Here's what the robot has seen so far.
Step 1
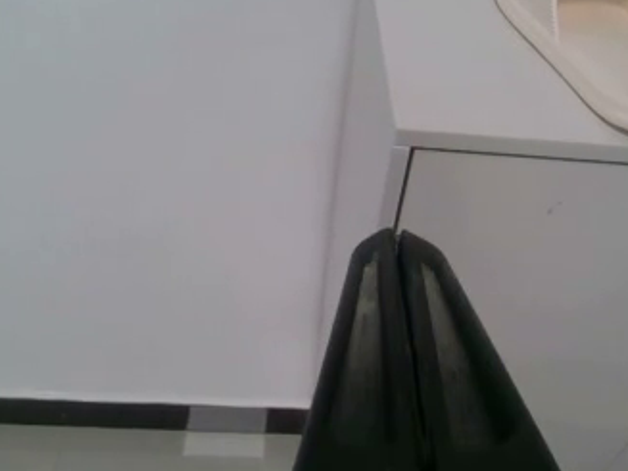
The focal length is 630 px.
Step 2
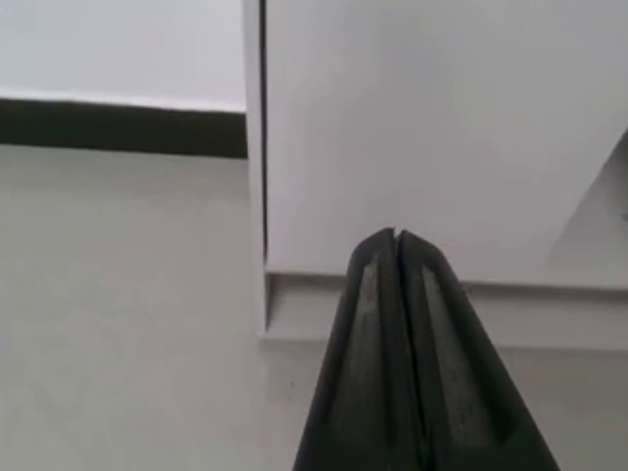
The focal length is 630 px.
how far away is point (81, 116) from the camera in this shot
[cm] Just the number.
66.0
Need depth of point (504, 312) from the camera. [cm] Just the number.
58.7
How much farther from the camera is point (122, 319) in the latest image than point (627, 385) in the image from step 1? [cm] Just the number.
17.7
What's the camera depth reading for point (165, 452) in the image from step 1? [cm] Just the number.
84.0
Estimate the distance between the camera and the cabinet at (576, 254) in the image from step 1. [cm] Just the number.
31.7
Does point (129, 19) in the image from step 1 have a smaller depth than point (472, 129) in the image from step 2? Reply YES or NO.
NO
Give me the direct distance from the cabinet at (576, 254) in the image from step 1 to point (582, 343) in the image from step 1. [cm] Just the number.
8.0
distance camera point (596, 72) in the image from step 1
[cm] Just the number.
29.9
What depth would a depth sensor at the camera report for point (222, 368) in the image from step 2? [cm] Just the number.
56.0
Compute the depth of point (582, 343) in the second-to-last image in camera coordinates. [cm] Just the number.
36.8
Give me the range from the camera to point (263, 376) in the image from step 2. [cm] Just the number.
55.8
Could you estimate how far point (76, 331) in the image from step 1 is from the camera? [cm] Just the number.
73.2
